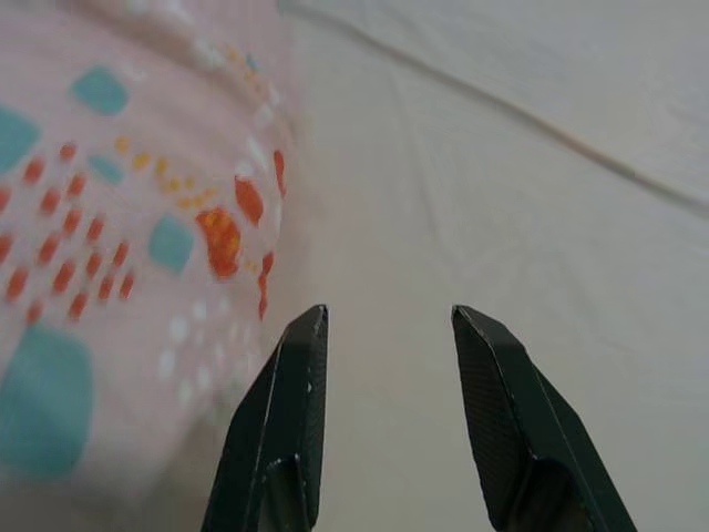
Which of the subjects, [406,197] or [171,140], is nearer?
[171,140]

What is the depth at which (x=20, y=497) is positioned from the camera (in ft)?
0.312

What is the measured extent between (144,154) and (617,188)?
357 millimetres

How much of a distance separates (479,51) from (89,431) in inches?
22.18

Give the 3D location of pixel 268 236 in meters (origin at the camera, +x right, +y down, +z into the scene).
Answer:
(-0.046, -0.013, 0.231)

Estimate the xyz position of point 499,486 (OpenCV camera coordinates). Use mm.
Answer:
(25, 40, 78)

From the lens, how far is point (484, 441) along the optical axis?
0.280 ft

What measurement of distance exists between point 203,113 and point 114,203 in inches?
3.01

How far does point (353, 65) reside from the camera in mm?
486

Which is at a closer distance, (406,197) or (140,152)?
(140,152)

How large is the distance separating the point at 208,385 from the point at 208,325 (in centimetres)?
2.1

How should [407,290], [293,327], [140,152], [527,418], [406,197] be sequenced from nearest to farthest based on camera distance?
[527,418], [293,327], [140,152], [407,290], [406,197]

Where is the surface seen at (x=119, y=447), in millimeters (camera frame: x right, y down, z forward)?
(-60, 47, 111)

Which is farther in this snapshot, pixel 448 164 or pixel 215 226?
pixel 448 164

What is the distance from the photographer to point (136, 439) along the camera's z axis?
0.116 metres

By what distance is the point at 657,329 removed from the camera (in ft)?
0.883

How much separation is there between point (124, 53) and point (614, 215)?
1.109 feet

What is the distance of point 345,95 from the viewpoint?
438 mm

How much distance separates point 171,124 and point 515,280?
8.64 inches

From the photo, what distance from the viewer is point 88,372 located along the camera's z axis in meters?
0.114

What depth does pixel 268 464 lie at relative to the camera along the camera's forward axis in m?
0.067

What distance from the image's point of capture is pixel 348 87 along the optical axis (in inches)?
17.83

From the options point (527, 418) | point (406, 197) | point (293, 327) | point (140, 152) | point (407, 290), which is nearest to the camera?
point (527, 418)
